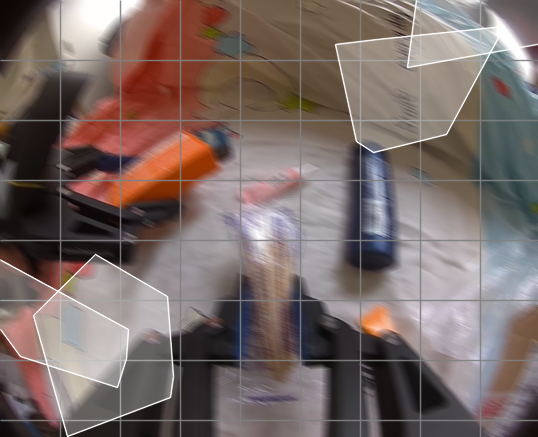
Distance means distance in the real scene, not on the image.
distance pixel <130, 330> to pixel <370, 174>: 250 mm.
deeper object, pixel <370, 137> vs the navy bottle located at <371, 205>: Pixel <370, 137>.
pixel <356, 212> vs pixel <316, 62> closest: Pixel <356, 212>.
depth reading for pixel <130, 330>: 130 mm.
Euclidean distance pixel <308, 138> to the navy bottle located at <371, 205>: 131 mm.
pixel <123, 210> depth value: 114 mm.
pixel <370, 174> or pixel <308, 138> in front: Pixel <370, 174>.
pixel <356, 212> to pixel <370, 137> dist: 149 mm.
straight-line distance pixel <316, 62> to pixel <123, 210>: 280 mm.
